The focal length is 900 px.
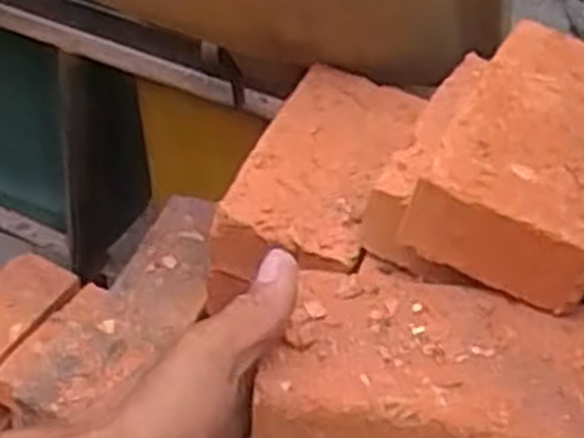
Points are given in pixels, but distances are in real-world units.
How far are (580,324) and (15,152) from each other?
775mm

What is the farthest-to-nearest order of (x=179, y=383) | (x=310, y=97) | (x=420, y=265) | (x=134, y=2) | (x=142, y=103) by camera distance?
(x=142, y=103) → (x=134, y=2) → (x=310, y=97) → (x=420, y=265) → (x=179, y=383)

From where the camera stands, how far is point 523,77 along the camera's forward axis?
1.407 feet

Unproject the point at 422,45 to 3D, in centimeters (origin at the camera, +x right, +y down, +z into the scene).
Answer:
(8.5, -11.3, 58.9)

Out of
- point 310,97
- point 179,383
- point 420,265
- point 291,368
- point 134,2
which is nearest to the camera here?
point 179,383

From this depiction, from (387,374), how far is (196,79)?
0.536 metres

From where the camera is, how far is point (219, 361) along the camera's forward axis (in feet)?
1.087

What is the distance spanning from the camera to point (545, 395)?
0.351 metres

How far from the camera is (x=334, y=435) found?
353 mm

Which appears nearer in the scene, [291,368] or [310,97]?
[291,368]

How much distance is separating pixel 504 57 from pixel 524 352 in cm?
15.1

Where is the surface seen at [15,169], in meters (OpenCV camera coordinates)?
(-0.322, -0.058, 1.034)

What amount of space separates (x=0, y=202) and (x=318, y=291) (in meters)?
0.776

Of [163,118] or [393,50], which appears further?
[163,118]

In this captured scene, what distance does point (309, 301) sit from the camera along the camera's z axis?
0.387 m

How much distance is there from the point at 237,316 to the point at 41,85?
64.5cm

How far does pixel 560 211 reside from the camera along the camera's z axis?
1.217 feet

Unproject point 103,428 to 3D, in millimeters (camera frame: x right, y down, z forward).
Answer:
(-67, 74, 317)

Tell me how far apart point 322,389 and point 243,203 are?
14.9cm

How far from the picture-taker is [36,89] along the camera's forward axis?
0.923m

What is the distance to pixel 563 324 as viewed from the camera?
0.383 m

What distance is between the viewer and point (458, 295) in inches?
15.57

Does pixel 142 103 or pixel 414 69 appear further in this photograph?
pixel 142 103
